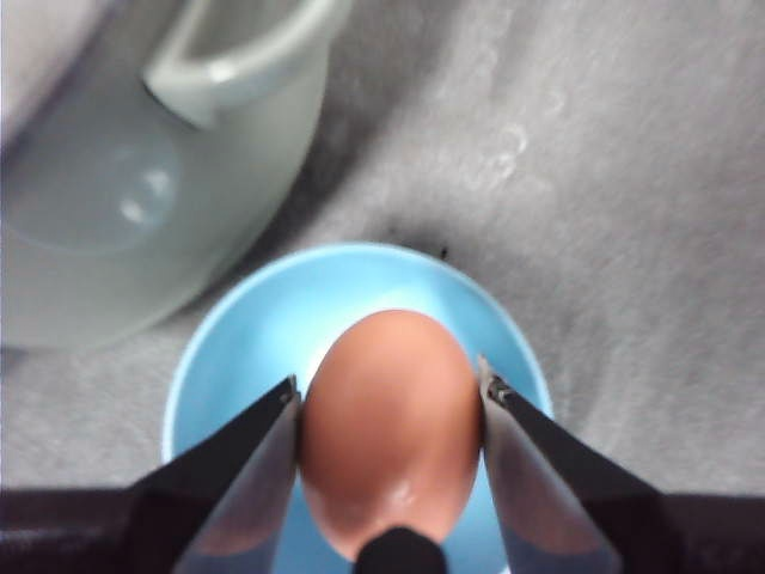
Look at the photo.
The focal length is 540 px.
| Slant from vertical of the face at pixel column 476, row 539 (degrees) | 31° |
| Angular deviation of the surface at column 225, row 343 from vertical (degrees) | 21° |
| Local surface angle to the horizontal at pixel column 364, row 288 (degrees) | 64° |
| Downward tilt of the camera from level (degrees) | 80° |
